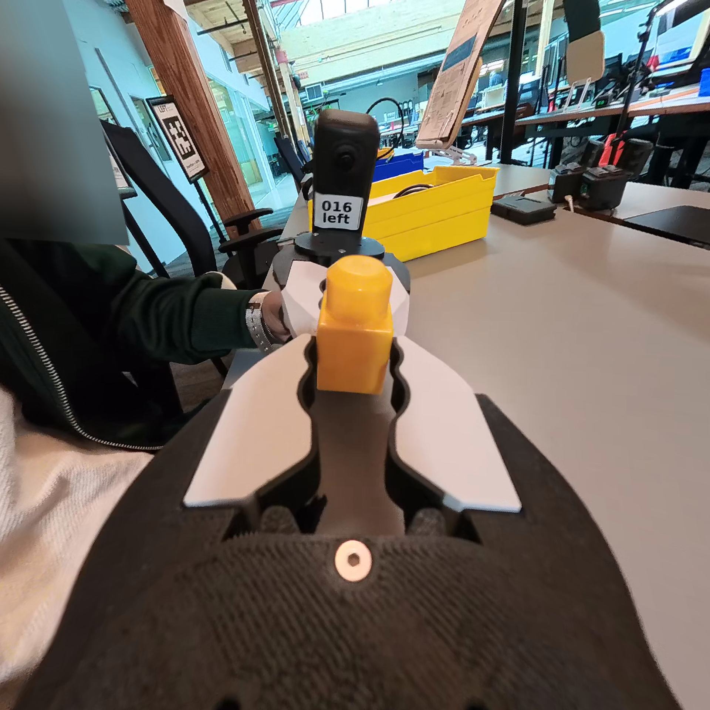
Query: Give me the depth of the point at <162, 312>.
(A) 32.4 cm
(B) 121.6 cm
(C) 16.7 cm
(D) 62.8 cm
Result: A
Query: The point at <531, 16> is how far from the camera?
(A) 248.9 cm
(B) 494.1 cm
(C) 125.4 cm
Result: B
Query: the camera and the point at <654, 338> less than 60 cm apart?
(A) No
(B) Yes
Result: B
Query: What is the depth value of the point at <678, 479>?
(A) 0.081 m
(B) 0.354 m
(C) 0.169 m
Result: C
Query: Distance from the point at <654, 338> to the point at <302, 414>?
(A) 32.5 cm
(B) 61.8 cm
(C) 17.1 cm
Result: A
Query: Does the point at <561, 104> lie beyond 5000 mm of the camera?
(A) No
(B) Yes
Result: A
